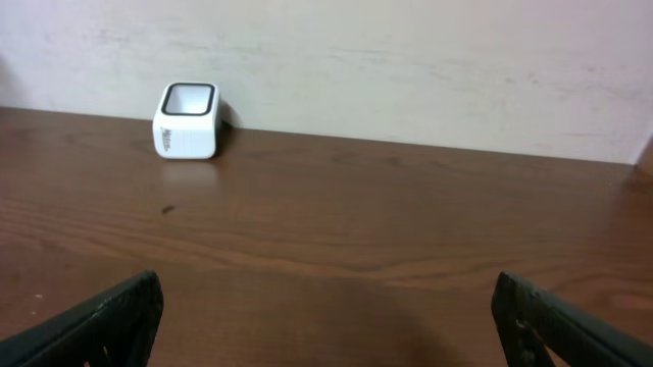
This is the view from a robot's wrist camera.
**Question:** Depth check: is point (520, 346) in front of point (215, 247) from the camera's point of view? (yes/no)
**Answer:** yes

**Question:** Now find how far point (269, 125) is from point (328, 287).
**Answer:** about 38.2 cm

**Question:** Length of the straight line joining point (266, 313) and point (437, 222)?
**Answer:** about 23.7 cm

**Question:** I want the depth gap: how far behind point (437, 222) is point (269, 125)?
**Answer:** about 20.7 cm

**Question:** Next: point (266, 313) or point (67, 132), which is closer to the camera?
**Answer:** point (266, 313)

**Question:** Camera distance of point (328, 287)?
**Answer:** about 31.1 cm

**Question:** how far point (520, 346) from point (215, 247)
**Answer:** about 31.2 cm

